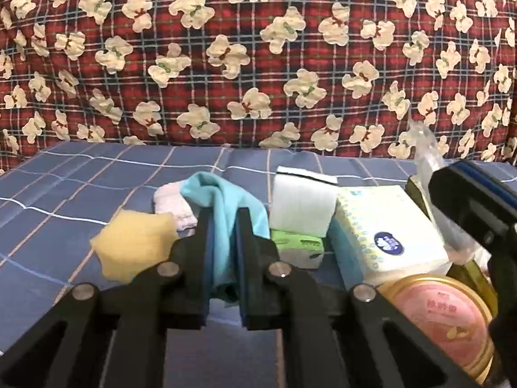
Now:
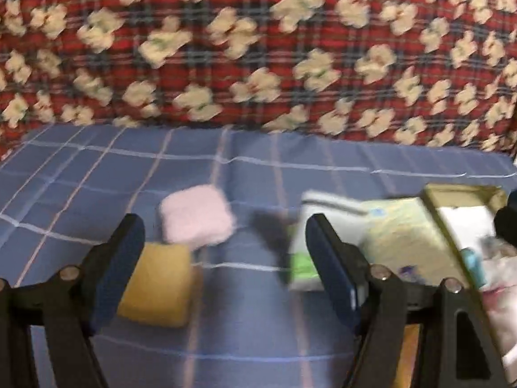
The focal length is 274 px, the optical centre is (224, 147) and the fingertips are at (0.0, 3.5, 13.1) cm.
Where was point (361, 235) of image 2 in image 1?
[334, 208]
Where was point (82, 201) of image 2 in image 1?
[86, 194]
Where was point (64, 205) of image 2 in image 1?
[70, 196]
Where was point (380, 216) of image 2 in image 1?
[358, 195]
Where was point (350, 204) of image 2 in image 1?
[324, 178]
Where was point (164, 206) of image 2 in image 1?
[157, 193]
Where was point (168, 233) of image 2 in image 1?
[159, 211]
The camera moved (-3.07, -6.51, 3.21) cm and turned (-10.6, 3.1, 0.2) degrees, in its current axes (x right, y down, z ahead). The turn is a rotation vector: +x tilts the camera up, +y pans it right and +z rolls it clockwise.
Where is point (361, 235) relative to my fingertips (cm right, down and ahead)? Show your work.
Match in image 1: (334, 208)
Lens distortion: too large to triangulate
Depth ≈ 19.8 cm
Right of the camera ≈ 11.4 cm
Down from the camera ≈ 7.3 cm
Offset = (right, down, depth) - fingertips = (11.4, 7.3, 19.8) - (0.0, 3.5, 13.1) = (11.4, 3.8, 6.7) cm
Between the fingers? no
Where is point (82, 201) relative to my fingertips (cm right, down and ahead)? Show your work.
Match in image 1: (86, 194)
Lens distortion: large, but it mostly cancels out here
With the camera's turn undone = (86, 194) rotated by (10.6, -3.1, -0.2) degrees = (69, 144)
Parallax in y = 144 - 201 = -57 px
Pixels from centre = 144 - 147 = -3 px
Depth = (focal length · move down - pixels from centre · move ahead) / parallax = (274 · (-6.51) - (-3) · 3.21) / (-57) = (-1783.74 - (-9.63)) / (-57) = -1774.11 / (-57) = 31.1 cm
Right of the camera ≈ -18.1 cm
Down from the camera ≈ 7.0 cm
Offset = (right, down, depth) - fingertips = (-18.1, 7.0, 31.1) - (0.0, 3.5, 13.1) = (-18.1, 3.5, 18.0) cm
Between the fingers? no
